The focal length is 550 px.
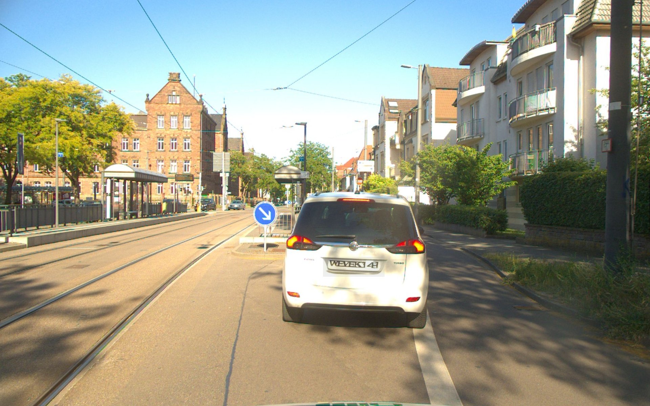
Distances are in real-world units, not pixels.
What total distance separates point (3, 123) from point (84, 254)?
45.3m

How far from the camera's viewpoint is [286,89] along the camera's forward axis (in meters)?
21.4

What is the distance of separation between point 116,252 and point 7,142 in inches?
1695

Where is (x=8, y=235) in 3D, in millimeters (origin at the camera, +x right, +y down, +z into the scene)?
(-10684, 1145, 18170)

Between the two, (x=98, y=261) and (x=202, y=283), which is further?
(x=98, y=261)

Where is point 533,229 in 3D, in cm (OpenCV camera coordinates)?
(703, 97, 1889)

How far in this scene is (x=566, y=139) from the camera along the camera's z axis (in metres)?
24.9

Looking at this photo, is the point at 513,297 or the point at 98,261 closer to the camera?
the point at 513,297

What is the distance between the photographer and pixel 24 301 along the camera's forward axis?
328 inches

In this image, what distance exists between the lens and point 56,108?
5268 cm

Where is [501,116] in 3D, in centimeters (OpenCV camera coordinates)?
(1058, -489, 3377)

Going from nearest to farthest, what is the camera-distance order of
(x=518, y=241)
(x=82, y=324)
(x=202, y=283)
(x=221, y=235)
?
(x=82, y=324), (x=202, y=283), (x=518, y=241), (x=221, y=235)

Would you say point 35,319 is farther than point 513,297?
No

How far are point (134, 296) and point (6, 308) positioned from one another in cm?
178

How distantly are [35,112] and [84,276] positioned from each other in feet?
170

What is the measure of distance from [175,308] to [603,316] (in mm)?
5700

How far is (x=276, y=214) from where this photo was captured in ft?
49.3

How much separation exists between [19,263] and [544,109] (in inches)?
921

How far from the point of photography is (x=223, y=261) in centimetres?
1407

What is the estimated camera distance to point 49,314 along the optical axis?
288 inches

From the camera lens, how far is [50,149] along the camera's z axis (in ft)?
160

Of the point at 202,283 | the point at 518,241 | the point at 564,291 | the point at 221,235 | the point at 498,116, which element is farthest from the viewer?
the point at 498,116

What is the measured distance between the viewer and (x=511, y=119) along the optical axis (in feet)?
100
